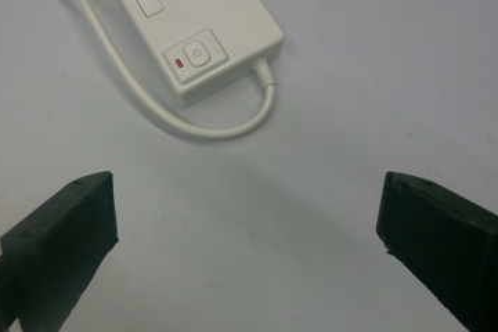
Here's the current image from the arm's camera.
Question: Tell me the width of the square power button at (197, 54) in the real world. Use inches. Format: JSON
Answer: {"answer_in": 1.4}

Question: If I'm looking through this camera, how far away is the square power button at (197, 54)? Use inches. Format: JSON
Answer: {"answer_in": 7.9}

